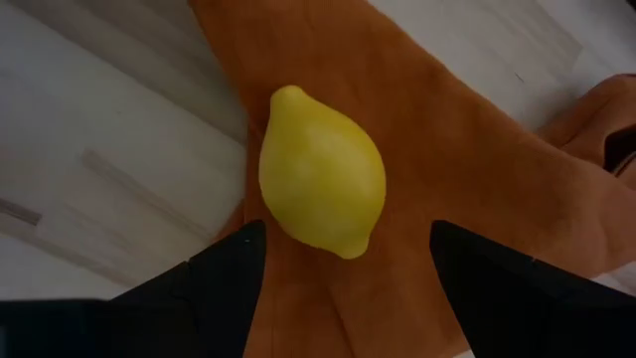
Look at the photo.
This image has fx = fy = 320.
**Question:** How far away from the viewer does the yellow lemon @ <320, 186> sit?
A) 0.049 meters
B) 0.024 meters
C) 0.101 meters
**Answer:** C

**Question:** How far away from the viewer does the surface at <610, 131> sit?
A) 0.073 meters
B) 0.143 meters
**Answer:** B

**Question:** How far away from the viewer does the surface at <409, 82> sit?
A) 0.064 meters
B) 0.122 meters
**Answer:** B

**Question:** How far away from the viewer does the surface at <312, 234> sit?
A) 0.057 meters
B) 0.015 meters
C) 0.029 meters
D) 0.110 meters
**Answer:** D

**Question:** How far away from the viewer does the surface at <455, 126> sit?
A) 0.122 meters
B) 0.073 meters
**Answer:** A

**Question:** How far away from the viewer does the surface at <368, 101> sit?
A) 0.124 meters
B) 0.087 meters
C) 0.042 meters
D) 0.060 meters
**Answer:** A

